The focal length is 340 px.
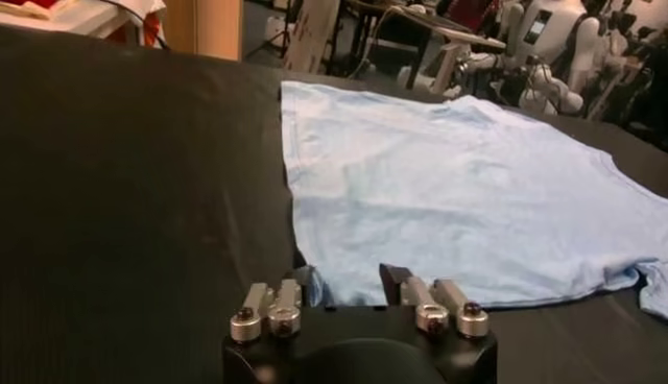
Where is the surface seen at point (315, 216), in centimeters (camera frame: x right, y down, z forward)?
(-1.7, 2.1, 30.9)

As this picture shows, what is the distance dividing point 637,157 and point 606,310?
551mm

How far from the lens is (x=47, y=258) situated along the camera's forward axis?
8.71 inches

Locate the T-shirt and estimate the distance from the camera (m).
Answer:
(470,187), 0.413 m

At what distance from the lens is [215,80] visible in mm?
507

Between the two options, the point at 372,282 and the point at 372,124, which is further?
the point at 372,124

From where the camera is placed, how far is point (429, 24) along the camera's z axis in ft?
5.543

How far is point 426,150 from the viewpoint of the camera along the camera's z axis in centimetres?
46.9

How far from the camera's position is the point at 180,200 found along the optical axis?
0.951 ft

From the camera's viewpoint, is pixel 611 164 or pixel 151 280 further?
pixel 611 164

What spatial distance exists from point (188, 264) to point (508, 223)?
0.316m

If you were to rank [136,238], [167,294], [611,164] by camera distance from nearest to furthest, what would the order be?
[167,294] → [136,238] → [611,164]

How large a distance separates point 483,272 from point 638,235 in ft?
0.848

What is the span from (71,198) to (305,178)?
197mm

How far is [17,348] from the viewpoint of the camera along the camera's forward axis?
0.178 m

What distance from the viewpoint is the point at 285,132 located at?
42.6 cm

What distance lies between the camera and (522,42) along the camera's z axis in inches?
74.44

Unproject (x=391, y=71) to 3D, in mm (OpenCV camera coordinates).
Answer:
(671, -1420, 4002)
